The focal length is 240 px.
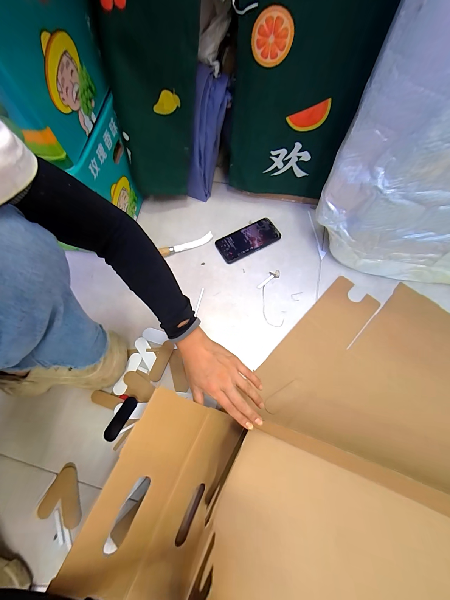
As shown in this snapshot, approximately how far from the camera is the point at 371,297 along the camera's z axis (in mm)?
576

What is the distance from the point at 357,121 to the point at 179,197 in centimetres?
43.5

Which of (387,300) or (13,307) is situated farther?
(387,300)

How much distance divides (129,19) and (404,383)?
82.7 centimetres

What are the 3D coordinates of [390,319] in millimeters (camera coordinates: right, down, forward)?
(373, 45, 556)

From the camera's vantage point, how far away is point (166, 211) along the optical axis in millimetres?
670

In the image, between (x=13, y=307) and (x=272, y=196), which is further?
(x=272, y=196)

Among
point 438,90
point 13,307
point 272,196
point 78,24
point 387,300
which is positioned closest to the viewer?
point 13,307

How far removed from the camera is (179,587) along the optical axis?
0.339 metres

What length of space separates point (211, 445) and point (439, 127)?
22.44 inches

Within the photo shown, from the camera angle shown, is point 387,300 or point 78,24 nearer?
point 78,24

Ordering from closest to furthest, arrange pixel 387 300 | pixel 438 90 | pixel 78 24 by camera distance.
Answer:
1. pixel 438 90
2. pixel 78 24
3. pixel 387 300

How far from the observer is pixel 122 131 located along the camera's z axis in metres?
0.524

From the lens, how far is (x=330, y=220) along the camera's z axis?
536 mm

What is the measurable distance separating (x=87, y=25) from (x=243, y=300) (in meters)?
0.593

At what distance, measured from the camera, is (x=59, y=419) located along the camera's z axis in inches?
18.20

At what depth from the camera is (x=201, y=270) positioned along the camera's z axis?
0.608 meters

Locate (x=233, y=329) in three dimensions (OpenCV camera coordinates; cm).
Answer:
(1.8, 6.8, 54.6)

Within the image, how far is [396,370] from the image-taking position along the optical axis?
0.503 meters

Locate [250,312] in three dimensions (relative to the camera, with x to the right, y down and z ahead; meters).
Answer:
(0.058, 0.030, 0.563)

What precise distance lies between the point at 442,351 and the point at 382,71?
519 mm

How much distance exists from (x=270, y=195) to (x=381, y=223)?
30.8cm

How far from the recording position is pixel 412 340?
0.532 meters
